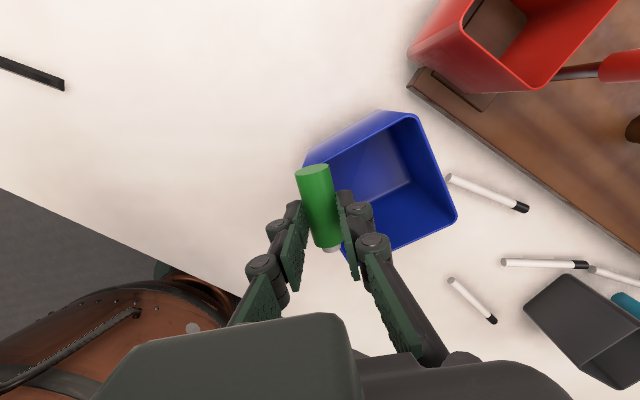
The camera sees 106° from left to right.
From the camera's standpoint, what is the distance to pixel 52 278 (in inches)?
54.76

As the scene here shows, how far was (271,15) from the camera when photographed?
0.287 metres

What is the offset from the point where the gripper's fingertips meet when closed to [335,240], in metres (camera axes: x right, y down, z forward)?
(0.010, 0.016, 0.014)

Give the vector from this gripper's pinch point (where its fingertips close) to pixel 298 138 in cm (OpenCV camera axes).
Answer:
(-3.1, -10.1, 16.8)

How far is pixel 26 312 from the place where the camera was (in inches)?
58.79

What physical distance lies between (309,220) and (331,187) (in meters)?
0.030

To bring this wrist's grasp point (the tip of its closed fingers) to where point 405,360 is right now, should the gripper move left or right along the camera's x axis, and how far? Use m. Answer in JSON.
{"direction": "right", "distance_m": 0.016}

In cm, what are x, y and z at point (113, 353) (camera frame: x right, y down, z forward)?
(-25.1, 18.6, 29.5)

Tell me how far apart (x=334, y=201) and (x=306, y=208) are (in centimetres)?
2.1

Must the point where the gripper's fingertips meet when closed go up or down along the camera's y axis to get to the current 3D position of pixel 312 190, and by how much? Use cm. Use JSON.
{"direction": "up", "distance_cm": 2.2}

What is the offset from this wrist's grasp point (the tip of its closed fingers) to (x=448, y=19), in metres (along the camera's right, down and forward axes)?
(0.105, -0.165, 0.030)

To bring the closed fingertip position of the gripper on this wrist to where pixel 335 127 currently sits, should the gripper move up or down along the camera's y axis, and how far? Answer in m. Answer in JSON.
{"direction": "up", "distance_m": 0.114}

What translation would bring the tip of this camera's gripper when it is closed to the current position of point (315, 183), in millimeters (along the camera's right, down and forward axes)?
(-4, -27, -4)

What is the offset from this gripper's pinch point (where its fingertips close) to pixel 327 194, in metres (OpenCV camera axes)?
(0.004, -0.019, 0.001)

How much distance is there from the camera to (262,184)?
366 millimetres

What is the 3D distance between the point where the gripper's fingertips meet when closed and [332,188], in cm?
2.5

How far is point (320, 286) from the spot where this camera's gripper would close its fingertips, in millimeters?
299

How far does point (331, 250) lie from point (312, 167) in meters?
0.067

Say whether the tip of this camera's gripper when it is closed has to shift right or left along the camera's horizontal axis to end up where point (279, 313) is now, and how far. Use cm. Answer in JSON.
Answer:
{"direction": "left", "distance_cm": 2.0}

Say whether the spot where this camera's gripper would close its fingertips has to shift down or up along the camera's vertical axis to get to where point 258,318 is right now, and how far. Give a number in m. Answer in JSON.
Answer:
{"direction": "down", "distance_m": 0.032}
